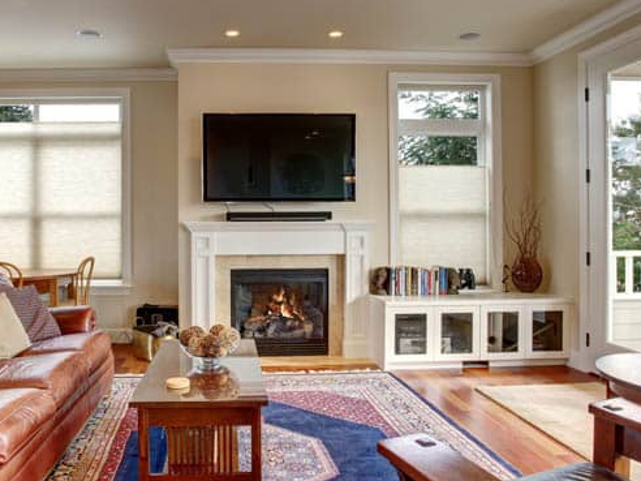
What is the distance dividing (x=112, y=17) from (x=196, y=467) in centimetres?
307

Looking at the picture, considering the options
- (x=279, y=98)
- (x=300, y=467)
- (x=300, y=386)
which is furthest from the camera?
(x=279, y=98)

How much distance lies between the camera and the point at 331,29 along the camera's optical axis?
4.10 meters

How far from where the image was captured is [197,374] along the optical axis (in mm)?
2441

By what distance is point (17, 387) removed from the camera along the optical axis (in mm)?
2166

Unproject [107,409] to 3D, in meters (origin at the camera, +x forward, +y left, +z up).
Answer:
(3.14, 1.33, -1.06)

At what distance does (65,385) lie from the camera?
2372 millimetres

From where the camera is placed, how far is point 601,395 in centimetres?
398

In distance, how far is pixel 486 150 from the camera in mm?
5141

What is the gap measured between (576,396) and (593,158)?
5.87 feet

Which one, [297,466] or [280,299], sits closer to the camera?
[297,466]

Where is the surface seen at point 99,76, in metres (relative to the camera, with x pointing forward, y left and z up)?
(4.83, 2.18, 1.62)

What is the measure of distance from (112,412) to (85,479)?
84 cm

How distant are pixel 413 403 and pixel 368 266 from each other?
57.9 inches

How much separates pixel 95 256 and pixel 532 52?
453 cm

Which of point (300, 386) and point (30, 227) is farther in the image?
point (30, 227)

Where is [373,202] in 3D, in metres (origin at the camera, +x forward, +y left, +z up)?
(4.86, -0.45, 0.35)

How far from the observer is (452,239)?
513cm

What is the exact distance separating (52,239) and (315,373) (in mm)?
2958

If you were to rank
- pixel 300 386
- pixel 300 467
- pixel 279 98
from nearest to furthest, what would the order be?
pixel 300 467
pixel 300 386
pixel 279 98

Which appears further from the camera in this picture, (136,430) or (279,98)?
(279,98)

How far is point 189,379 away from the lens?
2.34 meters

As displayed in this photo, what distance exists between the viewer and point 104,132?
495 centimetres
